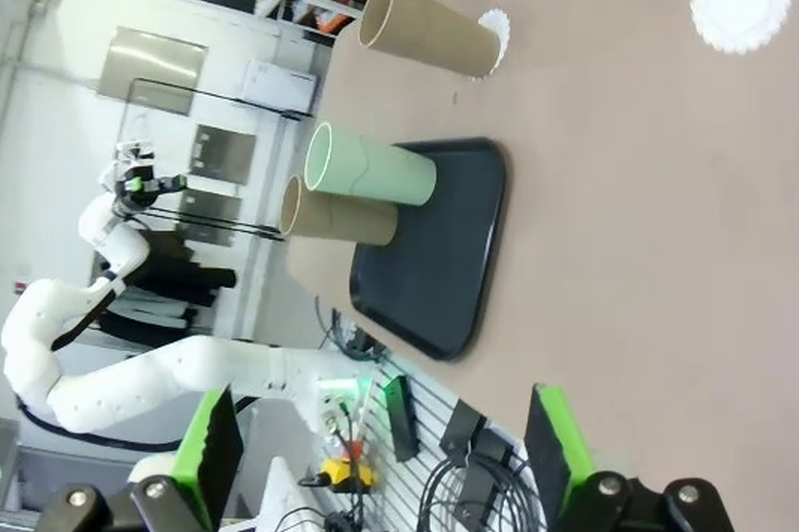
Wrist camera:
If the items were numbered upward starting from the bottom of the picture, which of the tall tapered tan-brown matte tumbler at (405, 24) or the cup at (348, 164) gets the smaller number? The cup
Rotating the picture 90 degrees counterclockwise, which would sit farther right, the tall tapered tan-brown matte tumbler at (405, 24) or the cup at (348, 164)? The cup
